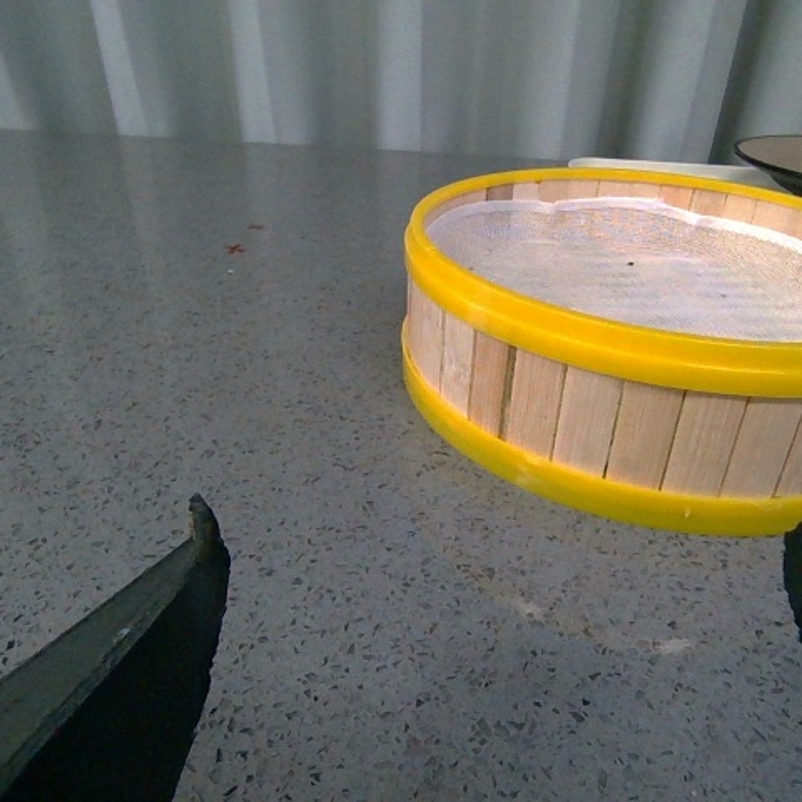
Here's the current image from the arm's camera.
Would you say the basket at (635, 425) is less than 5 centimetres from the gripper's fingertips? Reply YES or NO.
NO
